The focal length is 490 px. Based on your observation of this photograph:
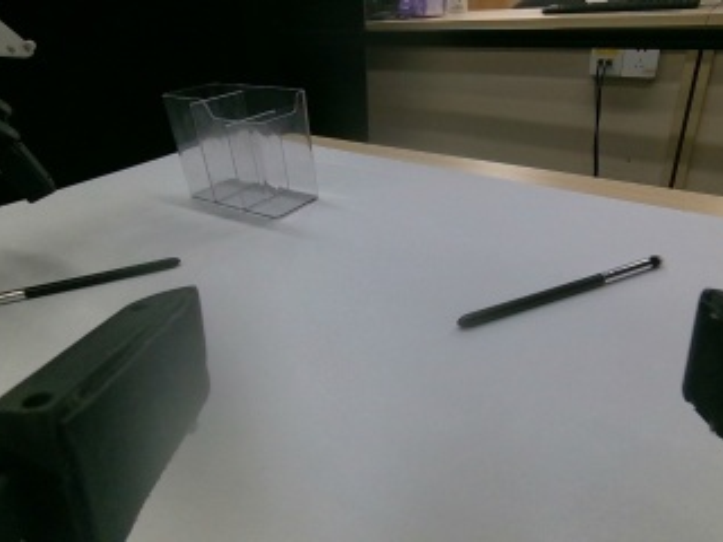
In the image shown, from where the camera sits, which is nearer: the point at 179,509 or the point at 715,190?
the point at 179,509

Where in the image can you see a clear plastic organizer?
[242, 147]

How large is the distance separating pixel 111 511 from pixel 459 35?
4.245ft

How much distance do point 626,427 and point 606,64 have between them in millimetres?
1369

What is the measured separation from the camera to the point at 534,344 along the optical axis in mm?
259

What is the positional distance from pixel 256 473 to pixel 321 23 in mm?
1269

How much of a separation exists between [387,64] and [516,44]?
70.4cm

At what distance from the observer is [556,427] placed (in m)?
0.209

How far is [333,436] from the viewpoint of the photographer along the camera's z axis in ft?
0.727

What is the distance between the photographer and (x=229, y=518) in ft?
0.634

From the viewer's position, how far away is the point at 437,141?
5.662ft

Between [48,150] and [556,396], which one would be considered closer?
[556,396]

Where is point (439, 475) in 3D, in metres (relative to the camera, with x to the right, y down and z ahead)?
(0.032, 0.083, 0.197)

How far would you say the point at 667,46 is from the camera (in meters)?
0.902

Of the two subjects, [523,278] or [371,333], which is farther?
[523,278]

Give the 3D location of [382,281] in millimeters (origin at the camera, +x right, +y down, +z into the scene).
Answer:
(15, 7, 333)

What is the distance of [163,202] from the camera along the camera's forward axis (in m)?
0.504

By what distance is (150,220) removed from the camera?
46.8cm
